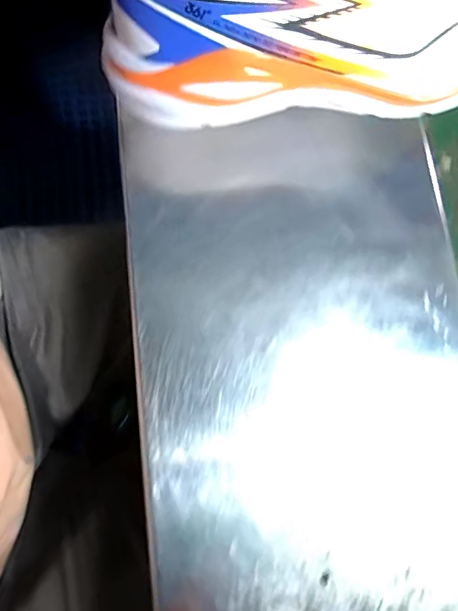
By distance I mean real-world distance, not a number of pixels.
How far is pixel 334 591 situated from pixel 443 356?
0.535 feet

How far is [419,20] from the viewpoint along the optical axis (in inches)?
9.04

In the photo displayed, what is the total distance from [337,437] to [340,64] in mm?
237

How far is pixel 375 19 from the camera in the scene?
0.222m

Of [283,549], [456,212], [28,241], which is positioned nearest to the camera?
[283,549]

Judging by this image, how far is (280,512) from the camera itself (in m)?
0.326

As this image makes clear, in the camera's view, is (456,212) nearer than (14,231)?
Yes

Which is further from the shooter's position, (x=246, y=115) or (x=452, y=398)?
(x=452, y=398)

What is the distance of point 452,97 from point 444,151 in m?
0.114

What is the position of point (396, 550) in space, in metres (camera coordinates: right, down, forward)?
(0.105, 0.148, 0.329)

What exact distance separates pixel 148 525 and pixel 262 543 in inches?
2.89

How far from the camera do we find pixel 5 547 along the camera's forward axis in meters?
0.407

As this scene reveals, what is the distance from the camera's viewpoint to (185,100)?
0.246m

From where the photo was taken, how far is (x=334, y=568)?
0.323 m

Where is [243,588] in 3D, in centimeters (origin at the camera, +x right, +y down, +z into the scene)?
(0.7, 16.7, 31.8)

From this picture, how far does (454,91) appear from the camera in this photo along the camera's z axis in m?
0.259

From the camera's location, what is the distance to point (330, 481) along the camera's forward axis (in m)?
0.328

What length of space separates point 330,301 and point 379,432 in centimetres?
9.1

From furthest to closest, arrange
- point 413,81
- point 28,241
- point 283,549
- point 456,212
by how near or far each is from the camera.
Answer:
point 28,241
point 456,212
point 283,549
point 413,81

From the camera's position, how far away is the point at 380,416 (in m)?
0.332

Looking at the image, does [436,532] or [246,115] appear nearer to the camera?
[246,115]

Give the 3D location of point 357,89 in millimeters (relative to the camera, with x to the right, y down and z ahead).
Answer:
(74, -126, 252)

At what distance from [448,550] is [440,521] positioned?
1.7cm
